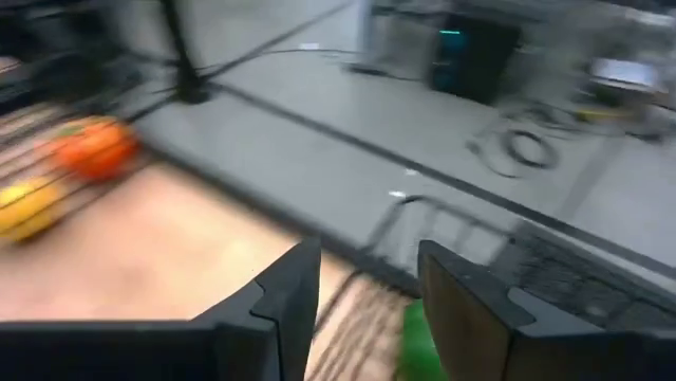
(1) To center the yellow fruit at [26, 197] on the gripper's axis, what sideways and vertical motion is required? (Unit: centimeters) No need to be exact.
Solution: The in-plane displacement from the gripper axis to the yellow fruit at [26, 197] amounts to 33 cm to the left and 7 cm down.
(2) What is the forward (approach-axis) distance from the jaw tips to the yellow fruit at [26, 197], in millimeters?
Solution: Roughly 221 mm.
